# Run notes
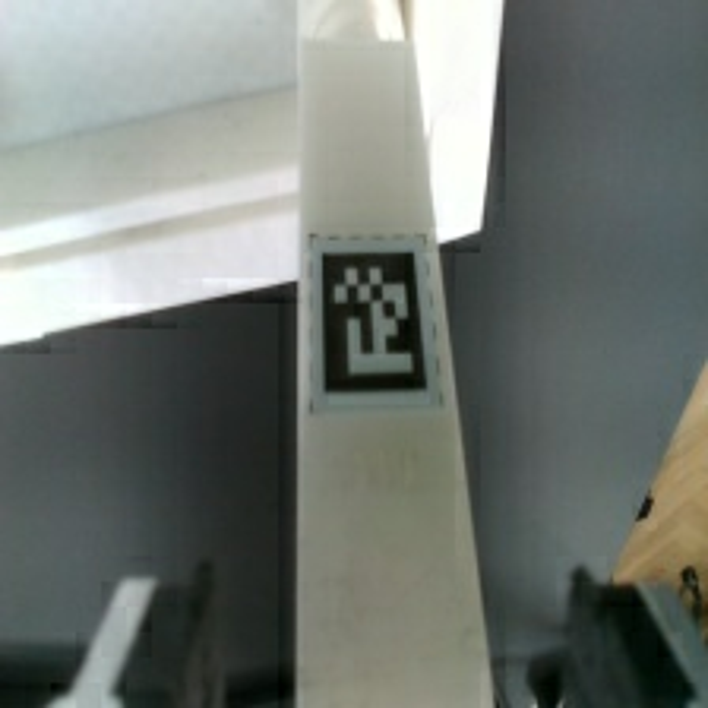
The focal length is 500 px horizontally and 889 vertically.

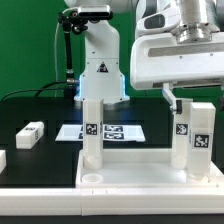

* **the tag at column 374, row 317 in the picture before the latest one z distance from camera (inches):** 4.4
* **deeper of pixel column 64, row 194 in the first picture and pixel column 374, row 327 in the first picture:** pixel column 64, row 194 in the first picture
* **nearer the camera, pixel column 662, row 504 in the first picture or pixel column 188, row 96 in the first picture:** pixel column 188, row 96 in the first picture
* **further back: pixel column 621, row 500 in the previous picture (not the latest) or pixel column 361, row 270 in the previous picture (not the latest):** pixel column 621, row 500 in the previous picture (not the latest)
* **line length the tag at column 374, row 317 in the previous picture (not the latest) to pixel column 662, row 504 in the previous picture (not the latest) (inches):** 119.8
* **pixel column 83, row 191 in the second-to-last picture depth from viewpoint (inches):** 7.0
